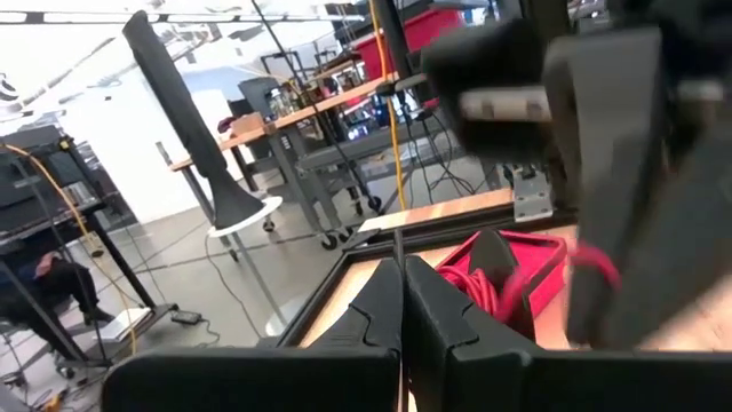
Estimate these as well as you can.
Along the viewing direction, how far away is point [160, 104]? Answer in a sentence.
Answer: Its depth is about 1.66 m.
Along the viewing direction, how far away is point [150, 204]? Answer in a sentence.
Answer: Its depth is about 5.13 m.
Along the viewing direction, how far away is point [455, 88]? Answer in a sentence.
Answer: Its depth is about 0.15 m.
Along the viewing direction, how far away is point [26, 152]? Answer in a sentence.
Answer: Its depth is about 1.94 m.
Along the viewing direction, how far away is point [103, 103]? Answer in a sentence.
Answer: Its depth is about 4.74 m.
